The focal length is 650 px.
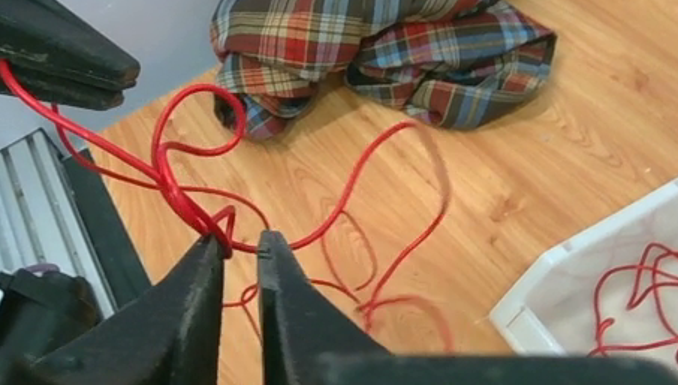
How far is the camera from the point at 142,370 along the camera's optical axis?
0.222ft

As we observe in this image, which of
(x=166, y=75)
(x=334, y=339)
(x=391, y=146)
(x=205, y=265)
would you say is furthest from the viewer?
(x=166, y=75)

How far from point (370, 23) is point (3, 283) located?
0.362m

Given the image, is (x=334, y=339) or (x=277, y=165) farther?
(x=277, y=165)

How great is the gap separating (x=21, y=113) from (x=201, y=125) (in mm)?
200

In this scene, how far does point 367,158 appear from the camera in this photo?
1.946 feet

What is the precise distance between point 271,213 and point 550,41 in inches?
11.73

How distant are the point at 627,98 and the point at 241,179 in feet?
1.155

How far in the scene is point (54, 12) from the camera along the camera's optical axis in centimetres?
14.0

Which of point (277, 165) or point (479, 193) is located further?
point (277, 165)

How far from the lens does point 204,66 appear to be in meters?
0.740

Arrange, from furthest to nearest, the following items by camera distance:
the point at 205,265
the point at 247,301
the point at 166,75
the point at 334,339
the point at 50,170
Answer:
the point at 166,75, the point at 50,170, the point at 247,301, the point at 205,265, the point at 334,339

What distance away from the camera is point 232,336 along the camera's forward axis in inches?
20.29

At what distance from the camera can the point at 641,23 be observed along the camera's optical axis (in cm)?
63.5

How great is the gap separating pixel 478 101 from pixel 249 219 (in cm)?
22.6

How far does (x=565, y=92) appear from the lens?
0.604m

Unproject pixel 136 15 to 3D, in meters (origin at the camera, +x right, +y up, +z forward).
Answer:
(-0.213, 0.186, 0.650)

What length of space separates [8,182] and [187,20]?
0.259 m

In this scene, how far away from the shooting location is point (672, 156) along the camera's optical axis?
552mm

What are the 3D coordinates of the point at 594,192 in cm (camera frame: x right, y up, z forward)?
(20.4, 0.1, 54.2)

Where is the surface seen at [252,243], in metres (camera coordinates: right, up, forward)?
(-0.077, -0.044, 0.563)

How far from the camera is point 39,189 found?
63.1 cm

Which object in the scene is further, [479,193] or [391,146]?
[391,146]
